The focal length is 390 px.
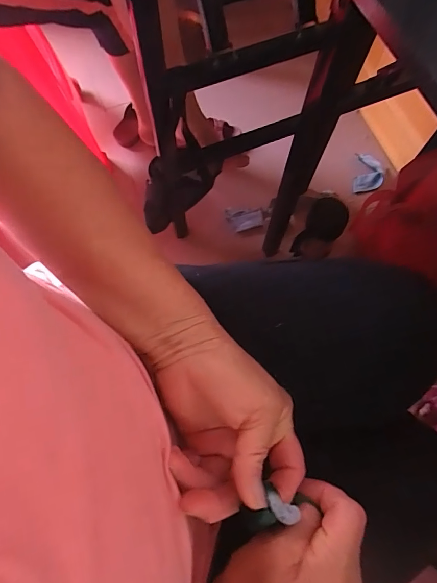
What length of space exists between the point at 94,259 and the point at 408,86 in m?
0.535

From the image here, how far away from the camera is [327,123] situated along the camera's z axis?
0.773 m

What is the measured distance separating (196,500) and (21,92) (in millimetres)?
273

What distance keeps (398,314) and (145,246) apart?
0.275 metres

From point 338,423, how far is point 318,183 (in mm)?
830

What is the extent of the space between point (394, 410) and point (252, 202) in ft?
2.700

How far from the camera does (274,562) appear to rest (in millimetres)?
233

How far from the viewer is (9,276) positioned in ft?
0.553

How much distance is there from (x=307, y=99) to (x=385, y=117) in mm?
488

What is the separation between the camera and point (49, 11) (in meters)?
0.689

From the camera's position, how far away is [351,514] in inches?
9.72

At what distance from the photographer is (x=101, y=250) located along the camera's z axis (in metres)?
0.253

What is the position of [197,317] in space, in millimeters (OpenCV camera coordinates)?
(-14, 18, 266)

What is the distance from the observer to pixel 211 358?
25.5 centimetres

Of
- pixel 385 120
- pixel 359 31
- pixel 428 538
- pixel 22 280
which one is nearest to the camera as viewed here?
pixel 22 280

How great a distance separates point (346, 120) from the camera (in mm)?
1158

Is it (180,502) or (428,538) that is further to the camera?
(428,538)

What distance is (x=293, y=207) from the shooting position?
0.941 metres

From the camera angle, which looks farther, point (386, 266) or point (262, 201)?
point (262, 201)

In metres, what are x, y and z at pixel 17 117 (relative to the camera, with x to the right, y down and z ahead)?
(-0.122, -0.105, 0.235)

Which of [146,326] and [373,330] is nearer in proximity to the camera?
[146,326]

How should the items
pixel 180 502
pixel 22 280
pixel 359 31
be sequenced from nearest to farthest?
pixel 22 280 < pixel 180 502 < pixel 359 31

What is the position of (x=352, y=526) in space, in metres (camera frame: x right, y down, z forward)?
(0.083, 0.146, 0.242)
